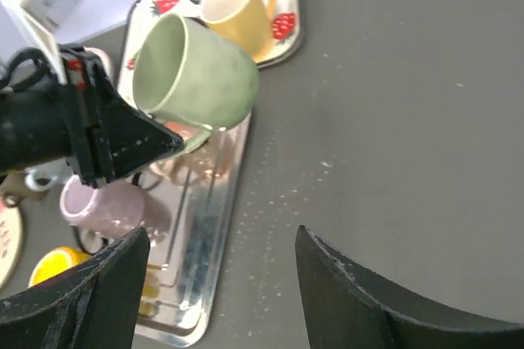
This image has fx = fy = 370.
Viewed upside down, would the yellow mug at (234, 10) look lower in the photo than the pale green mug at (196, 79)? Answer: Yes.
Scanning the photo from top to bottom, do you reach the pale green mug at (196, 79) after the yellow mug at (234, 10)? Answer: Yes.
